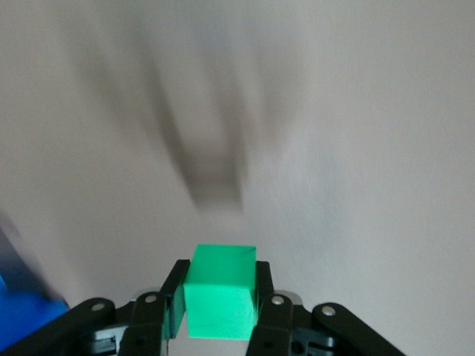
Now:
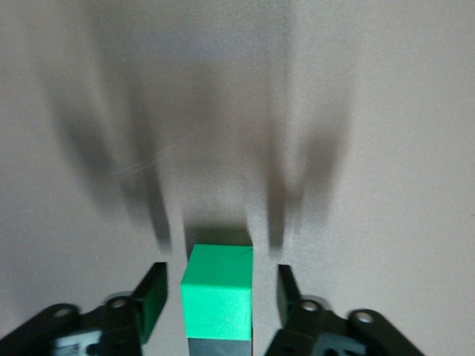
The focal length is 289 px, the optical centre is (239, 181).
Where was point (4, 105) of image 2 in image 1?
hidden
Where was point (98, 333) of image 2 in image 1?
on the gripper
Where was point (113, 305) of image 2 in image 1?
on the gripper
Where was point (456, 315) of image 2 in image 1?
out of view
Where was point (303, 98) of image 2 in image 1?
hidden
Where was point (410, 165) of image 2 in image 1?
hidden
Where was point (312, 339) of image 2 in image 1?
on the gripper
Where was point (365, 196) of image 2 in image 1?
hidden
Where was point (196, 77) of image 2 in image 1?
hidden
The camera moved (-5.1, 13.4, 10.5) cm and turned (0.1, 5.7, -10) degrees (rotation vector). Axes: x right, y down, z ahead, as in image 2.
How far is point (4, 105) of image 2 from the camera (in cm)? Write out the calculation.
Match in image 1: hidden, so can't triangulate
Depth ~ 13.7 cm
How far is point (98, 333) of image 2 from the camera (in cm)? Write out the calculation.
Match in image 1: it moves with the camera, so can't triangulate
Depth ~ 10.3 cm
